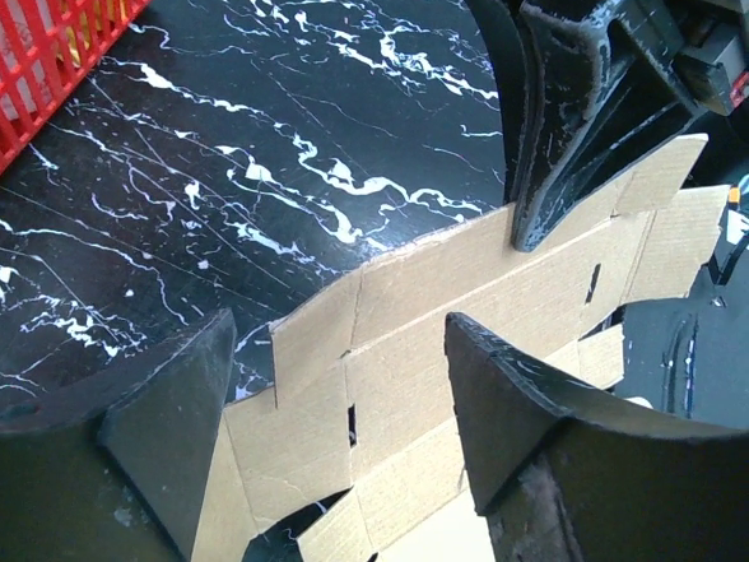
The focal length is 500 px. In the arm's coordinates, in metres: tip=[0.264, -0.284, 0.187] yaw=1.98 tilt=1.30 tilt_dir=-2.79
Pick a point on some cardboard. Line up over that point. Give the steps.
Cardboard: at (359, 361)
Going straight down, the gripper lands at: (325, 341)
Gap right in the image ~ 0.018 m
Gap up in the image ~ 0.002 m
Image right, in the arm's axes = (cos(yaw), sin(yaw)) = (cos(1.98), sin(1.98)) = (-0.398, 0.917)
Image up, in the arm's axes = (-sin(yaw), cos(yaw)) = (-0.917, -0.398)
Move = gap right * image right + gap up * image up = 0.018 * (-0.398, 0.917) + 0.002 * (-0.917, -0.398) = (-0.009, 0.016) m
Goal = tip + move = (0.264, -0.284) + (-0.009, 0.016) = (0.255, -0.268) m
Distance to move = sqrt((-0.009)**2 + 0.016**2) = 0.018 m
Lined up before moving (within 0.02 m)? 0.018 < 0.02, so yes
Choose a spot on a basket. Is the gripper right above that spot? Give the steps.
Basket: at (26, 19)
Going straight down, the gripper lands at: (325, 341)
Gap right in the image ~ -0.158 m
Gap up in the image ~ 0.182 m
Image right, in the arm's axes = (cos(yaw), sin(yaw)) = (cos(1.98), sin(1.98)) = (-0.398, 0.917)
Image up, in the arm's axes = (-sin(yaw), cos(yaw)) = (-0.917, -0.398)
Move = gap right * image right + gap up * image up = -0.158 * (-0.398, 0.917) + 0.182 * (-0.917, -0.398) = (-0.104, -0.217) m
Goal = tip + move = (0.264, -0.284) + (-0.104, -0.217) = (0.160, -0.501) m
Distance to move = sqrt((-0.104)**2 + (-0.217)**2) = 0.241 m
Lined up (within 0.02 m)? 0.241 >= 0.02, so no
